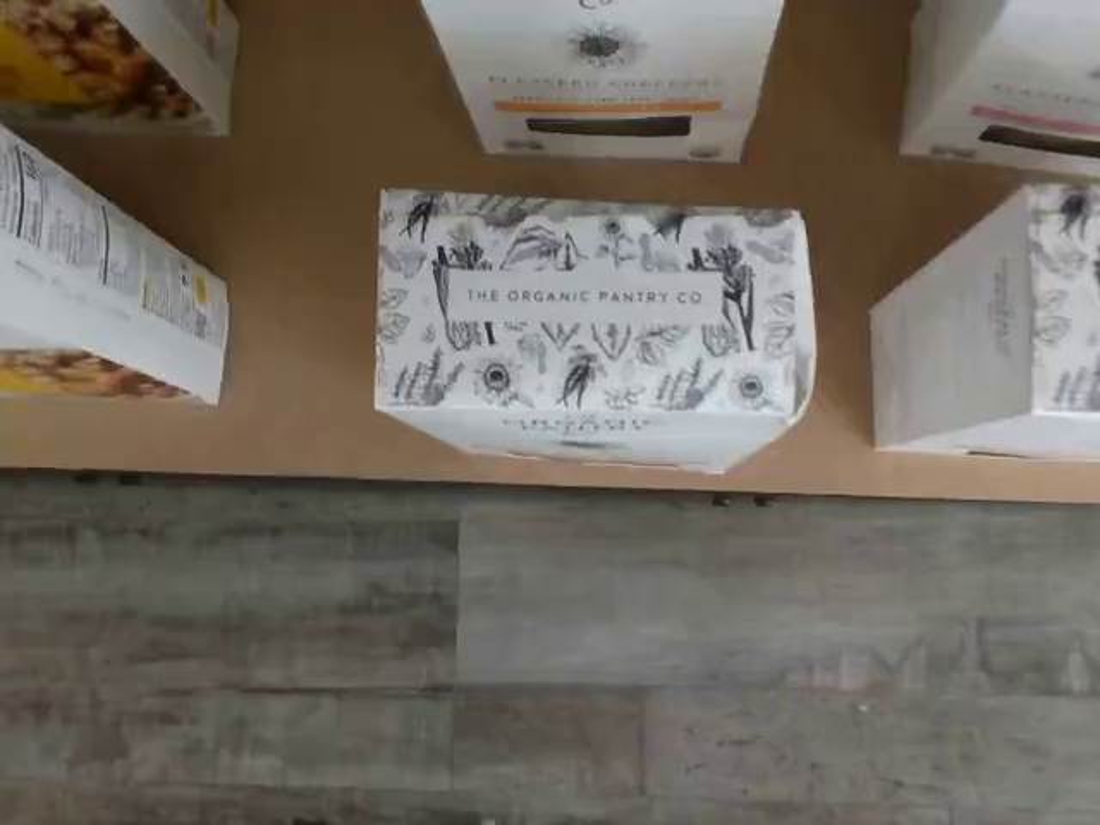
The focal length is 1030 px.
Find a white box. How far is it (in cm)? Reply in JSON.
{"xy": [595, 327], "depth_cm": 28.7}
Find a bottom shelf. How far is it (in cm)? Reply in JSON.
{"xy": [293, 258], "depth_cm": 48.8}
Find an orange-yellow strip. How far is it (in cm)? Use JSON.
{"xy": [602, 107], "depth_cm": 42.3}
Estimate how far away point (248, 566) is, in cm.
54.8
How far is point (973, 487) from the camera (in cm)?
46.1
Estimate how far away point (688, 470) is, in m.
0.452
